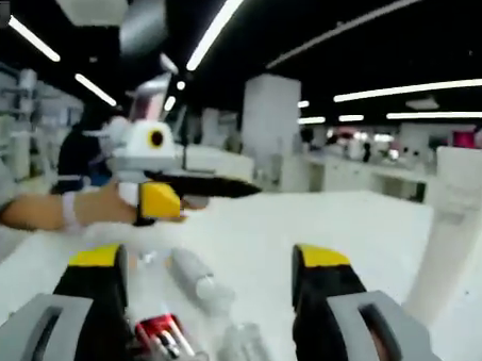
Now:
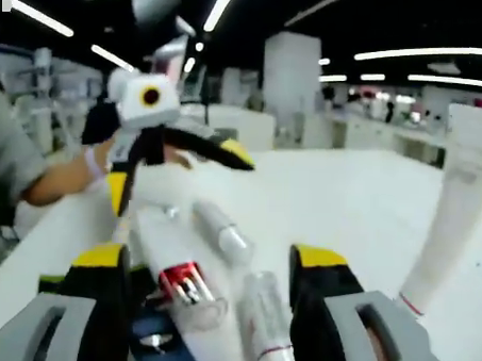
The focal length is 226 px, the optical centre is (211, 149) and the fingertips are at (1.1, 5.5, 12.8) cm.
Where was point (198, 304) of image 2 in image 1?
[178, 359]
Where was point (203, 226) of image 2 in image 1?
[180, 276]
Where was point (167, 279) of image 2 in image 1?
[144, 331]
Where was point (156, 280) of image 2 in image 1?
[133, 331]
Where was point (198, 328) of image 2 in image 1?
out of view
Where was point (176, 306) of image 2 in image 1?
[154, 359]
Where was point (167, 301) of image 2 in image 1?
[145, 352]
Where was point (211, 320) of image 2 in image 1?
out of view
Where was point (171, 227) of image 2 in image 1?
[147, 275]
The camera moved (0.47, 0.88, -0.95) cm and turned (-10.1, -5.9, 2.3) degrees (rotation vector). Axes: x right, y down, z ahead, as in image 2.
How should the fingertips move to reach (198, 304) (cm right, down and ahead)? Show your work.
Match in image 1: (178, 359)
Lens distortion: too large to triangulate
Estimated depth ≈ 13.2 cm
Right of the camera ≈ -0.9 cm
Down from the camera ≈ 10.9 cm
Offset = (right, down, depth) - fingertips = (-0.9, 10.9, 13.2) - (1.1, 5.5, 12.8) = (-2.0, 5.4, 0.4) cm
Would the fingertips close on that exact spot? no
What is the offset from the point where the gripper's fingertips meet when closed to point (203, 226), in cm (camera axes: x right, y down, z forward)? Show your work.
Match in image 1: (180, 276)
Lens distortion: too large to triangulate
Estimated depth ≈ 27.1 cm
Right of the camera ≈ -0.9 cm
Down from the camera ≈ 9.6 cm
Offset = (right, down, depth) - fingertips = (-0.9, 9.6, 27.1) - (1.1, 5.5, 12.8) = (-2.0, 4.1, 14.3) cm
Would the fingertips close on that exact spot? no
